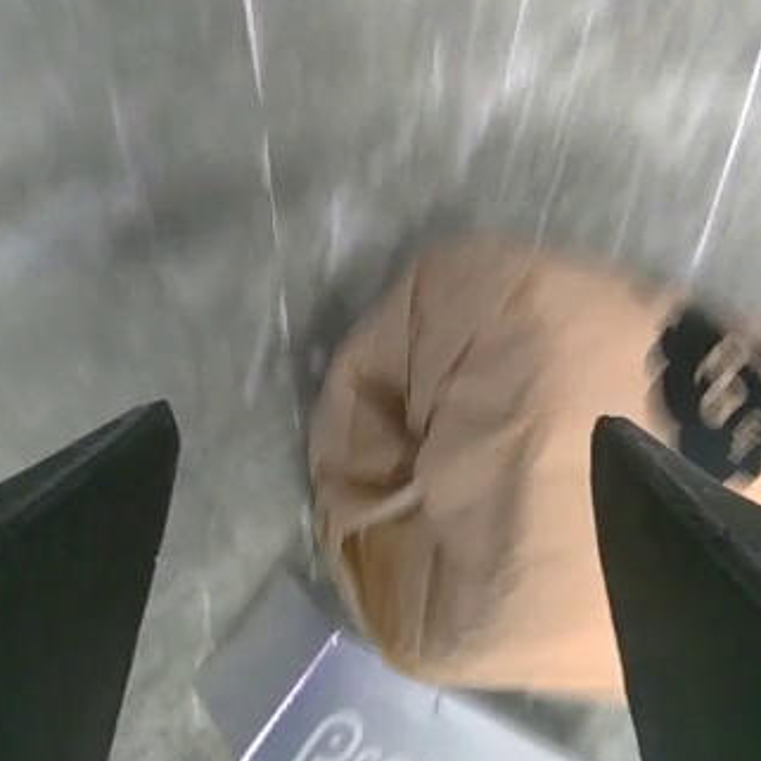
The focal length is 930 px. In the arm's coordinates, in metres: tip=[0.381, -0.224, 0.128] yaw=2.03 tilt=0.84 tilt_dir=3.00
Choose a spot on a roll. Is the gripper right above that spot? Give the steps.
Roll: pixel (539, 461)
Spot straight below the gripper: (175, 313)
Gap right in the image: about 0.047 m
Gap up in the image: about -0.020 m
Image right, in the arm's axes = (cos(yaw), sin(yaw)) = (cos(2.03), sin(2.03)) = (-0.443, 0.896)
Image up, in the arm's axes = (-sin(yaw), cos(yaw)) = (-0.896, -0.443)
Move = gap right * image right + gap up * image up = 0.047 * (-0.443, 0.896) + (-0.020) * (-0.896, -0.443) = (-0.003, 0.051) m
New position = tip + move = (0.381, -0.224) + (-0.003, 0.051) = (0.378, -0.173) m
Length of the move = sqrt((-0.003)^2 + 0.051^2) = 0.051 m
Lined up (within 0.02 m)? 0.051 >= 0.02, so no
